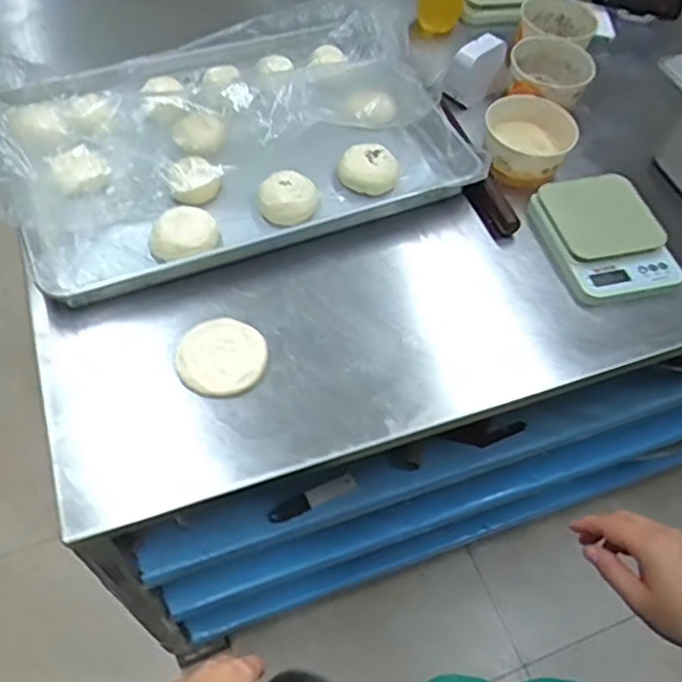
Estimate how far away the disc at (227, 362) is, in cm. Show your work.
Edges: (174, 357), (268, 357)
Real size ≈ 10.6 cm
Size in the image = 268 − 174 = 94 px
Focal length ≈ 650 px
Distance from the camera = focal length × real size ÷ size in the image = 650 × 10.6 ÷ 94 = 73.3 cm
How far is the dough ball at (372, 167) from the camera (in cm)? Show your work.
Edges: (336, 170), (400, 170)
Real size ≈ 8.9 cm
Size in the image = 400 − 336 = 64 px
Distance from the camera = focal length × real size ÷ size in the image = 650 × 8.9 ÷ 64 = 90.4 cm
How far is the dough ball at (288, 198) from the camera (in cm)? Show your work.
Edges: (257, 198), (319, 198)
Real size ≈ 8.3 cm
Size in the image = 319 − 257 = 62 px
Distance from the camera = focal length × real size ÷ size in the image = 650 × 8.3 ÷ 62 = 87.0 cm
